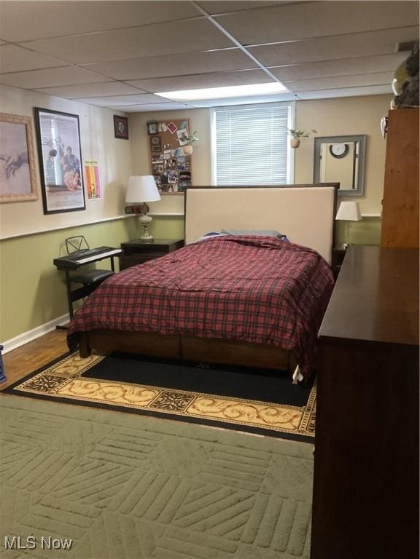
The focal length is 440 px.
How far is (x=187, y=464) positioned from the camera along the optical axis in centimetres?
220

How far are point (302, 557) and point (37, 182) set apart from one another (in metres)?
3.57

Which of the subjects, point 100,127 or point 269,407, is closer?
point 269,407

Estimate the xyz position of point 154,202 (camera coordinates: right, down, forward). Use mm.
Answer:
(-714, -985, 5660)

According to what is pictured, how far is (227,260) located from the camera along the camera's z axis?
13.6 ft

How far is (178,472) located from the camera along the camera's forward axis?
215 cm

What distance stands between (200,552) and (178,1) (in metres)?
2.32

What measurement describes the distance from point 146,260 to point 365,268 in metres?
3.50

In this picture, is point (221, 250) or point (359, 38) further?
point (221, 250)

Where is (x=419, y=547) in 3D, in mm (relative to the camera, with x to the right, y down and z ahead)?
(555, 711, 1170)

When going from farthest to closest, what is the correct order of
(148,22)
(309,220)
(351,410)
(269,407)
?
(309,220)
(269,407)
(148,22)
(351,410)

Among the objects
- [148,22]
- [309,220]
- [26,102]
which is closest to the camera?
[148,22]

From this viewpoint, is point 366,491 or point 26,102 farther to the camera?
point 26,102

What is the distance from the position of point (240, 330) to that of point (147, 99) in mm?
2743

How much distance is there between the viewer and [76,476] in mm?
2145

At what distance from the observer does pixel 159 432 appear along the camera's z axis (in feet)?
8.11

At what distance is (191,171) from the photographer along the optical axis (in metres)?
5.41

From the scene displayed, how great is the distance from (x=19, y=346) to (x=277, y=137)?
3498 mm

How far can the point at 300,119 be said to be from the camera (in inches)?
192

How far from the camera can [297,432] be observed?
244cm

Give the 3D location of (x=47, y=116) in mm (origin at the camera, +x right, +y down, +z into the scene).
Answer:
(-1498, -1505, 4082)

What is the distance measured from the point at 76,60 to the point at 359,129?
306cm

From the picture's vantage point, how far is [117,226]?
5.32 meters
